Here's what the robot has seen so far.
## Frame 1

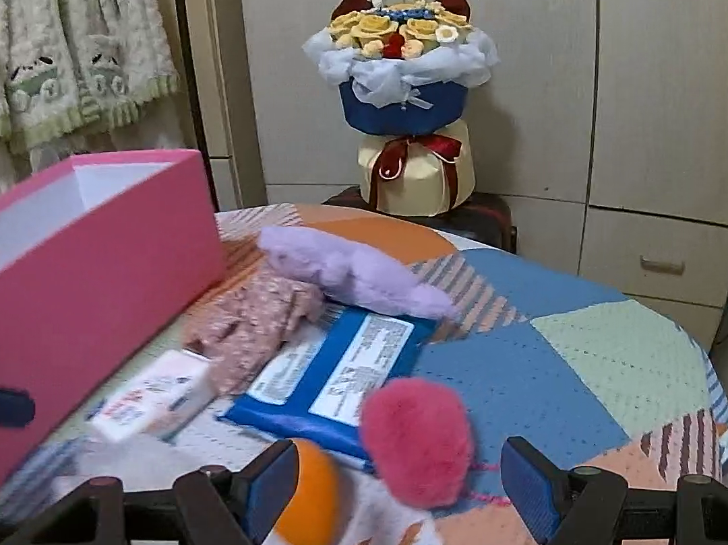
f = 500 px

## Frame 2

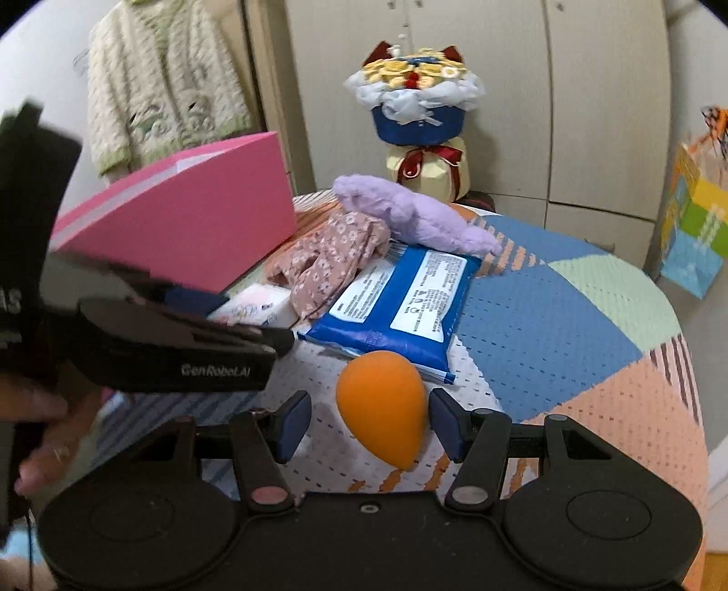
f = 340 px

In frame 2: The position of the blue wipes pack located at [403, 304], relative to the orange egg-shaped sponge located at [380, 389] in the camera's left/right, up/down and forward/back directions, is 1.5 centimetres to the right, 3.5 centimetres up and 6.8 centimetres forward.
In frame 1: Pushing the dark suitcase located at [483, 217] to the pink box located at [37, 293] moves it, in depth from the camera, closer
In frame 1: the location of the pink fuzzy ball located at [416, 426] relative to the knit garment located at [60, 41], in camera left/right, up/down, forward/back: 73.6 centimetres to the right, 67.8 centimetres down and 54.7 centimetres back
